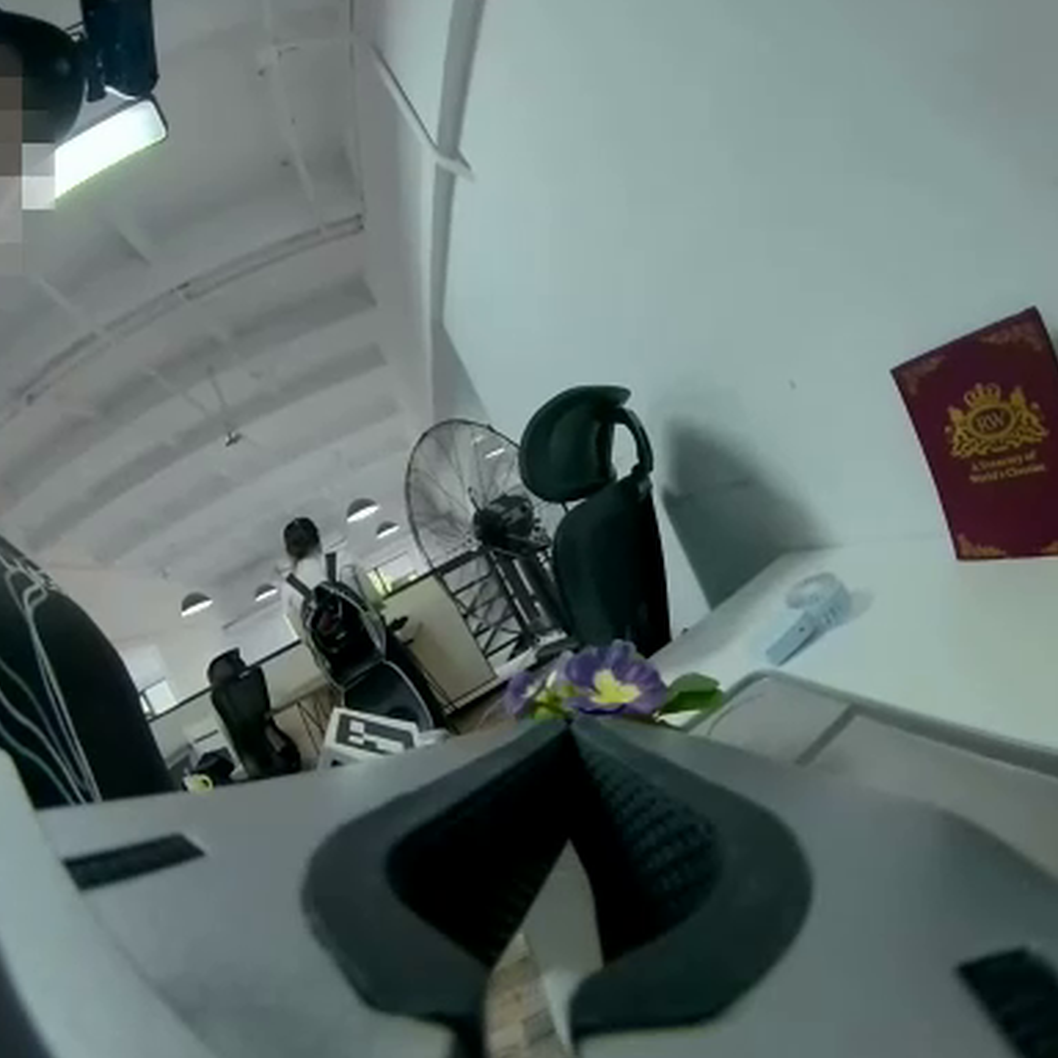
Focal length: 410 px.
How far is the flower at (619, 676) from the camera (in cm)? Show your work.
Real size ≈ 5.9 cm
Opposite edges: (563, 674), (659, 679)
Size in the image = √((659 − 563)² + (679 − 674)²) = 96 px
Depth = focal length × real size / size in the image = 410 × 5.9 / 96 = 25.2 cm
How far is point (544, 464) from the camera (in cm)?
59.4
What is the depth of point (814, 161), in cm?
34.8
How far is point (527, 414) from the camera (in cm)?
150.5
